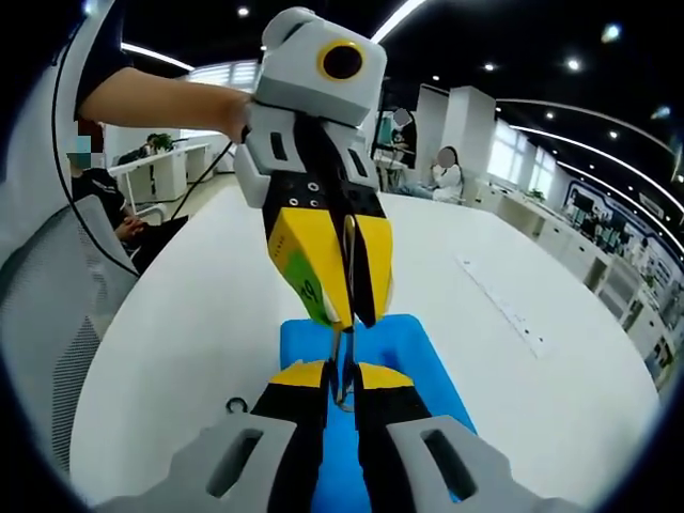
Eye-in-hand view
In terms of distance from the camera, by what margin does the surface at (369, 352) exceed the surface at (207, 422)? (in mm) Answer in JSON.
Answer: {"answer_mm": 87}
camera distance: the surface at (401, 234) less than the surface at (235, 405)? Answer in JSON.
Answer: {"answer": false}
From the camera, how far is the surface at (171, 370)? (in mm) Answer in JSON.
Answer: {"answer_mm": 152}
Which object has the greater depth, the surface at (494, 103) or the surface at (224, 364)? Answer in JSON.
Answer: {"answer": "surface at (494, 103)"}
